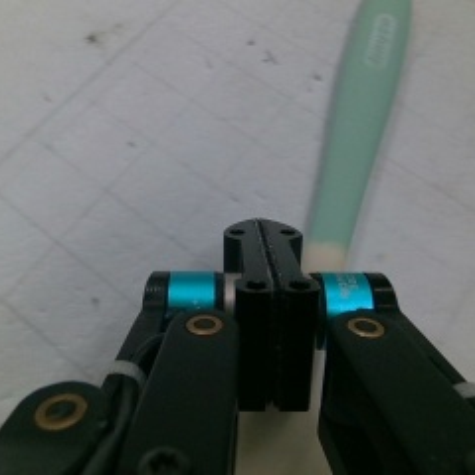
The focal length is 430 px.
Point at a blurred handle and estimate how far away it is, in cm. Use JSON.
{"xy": [357, 129], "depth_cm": 13.1}
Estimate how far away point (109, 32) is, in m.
0.143
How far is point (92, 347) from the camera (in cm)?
10.5
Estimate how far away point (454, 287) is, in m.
0.114
